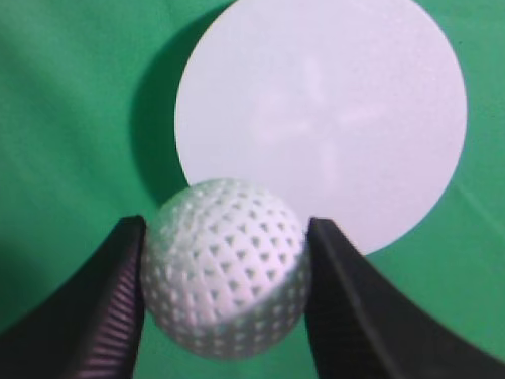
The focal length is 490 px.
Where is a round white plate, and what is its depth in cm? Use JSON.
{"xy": [323, 88], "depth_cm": 20.2}
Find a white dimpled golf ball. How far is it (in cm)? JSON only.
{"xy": [226, 269], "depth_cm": 9.6}
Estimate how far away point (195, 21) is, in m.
0.212
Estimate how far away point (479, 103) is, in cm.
20.6
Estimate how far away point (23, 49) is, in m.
0.218
